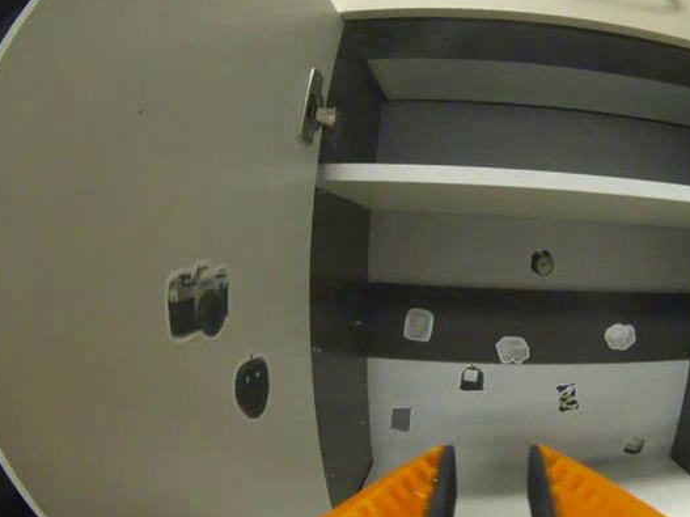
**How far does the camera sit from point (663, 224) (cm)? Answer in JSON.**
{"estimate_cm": 43.4}

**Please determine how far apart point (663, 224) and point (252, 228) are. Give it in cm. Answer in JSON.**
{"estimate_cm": 50.9}

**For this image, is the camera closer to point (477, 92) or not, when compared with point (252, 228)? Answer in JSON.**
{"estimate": false}

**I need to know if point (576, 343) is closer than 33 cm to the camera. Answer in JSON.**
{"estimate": false}

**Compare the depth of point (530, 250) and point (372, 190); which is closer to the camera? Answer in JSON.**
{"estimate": "point (372, 190)"}

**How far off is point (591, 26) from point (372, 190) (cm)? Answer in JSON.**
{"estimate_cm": 24.5}

